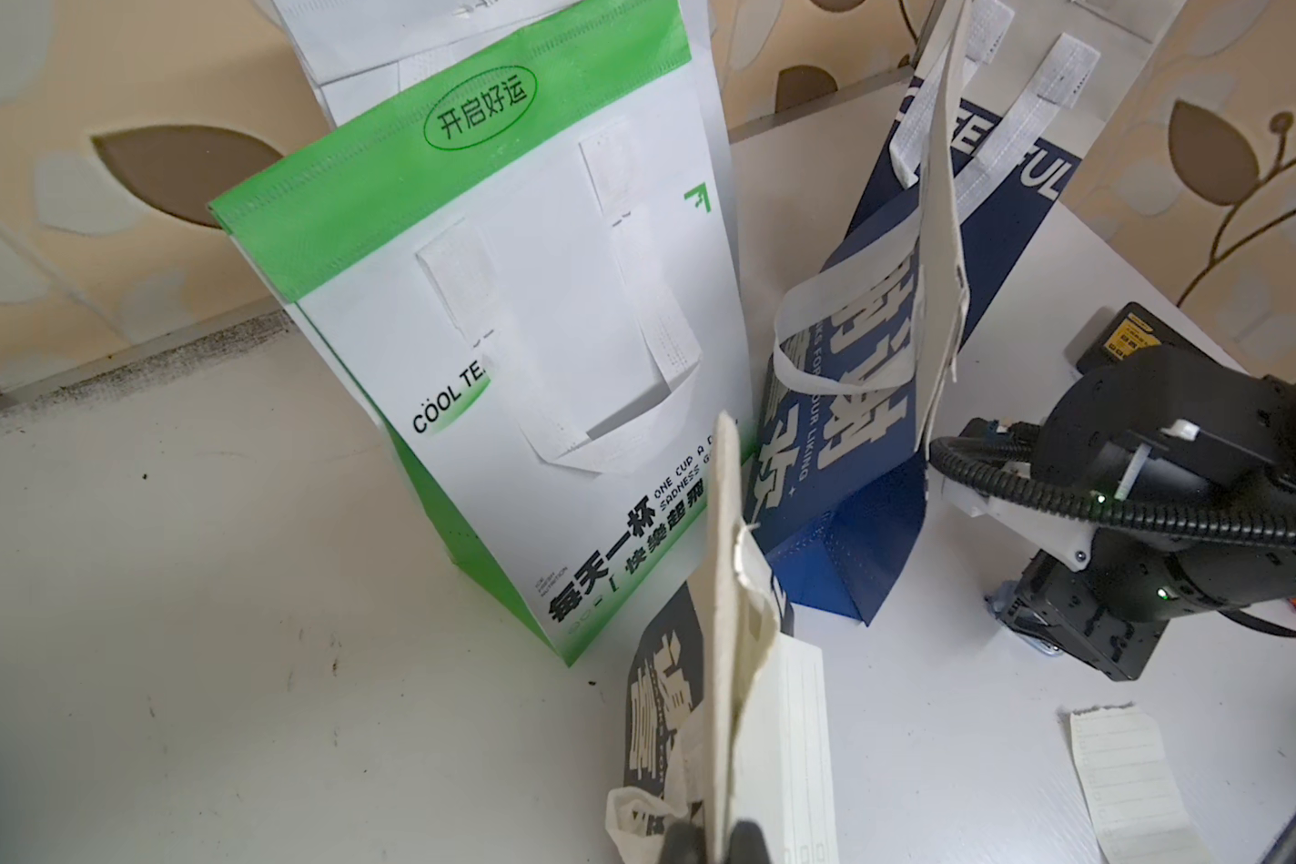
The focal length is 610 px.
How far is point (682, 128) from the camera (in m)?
0.284
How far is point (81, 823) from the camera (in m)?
0.324
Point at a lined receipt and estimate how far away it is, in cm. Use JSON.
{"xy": [1150, 842], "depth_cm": 39.0}
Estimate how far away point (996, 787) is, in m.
0.392
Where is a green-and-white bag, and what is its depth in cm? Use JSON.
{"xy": [490, 243], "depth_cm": 24.0}
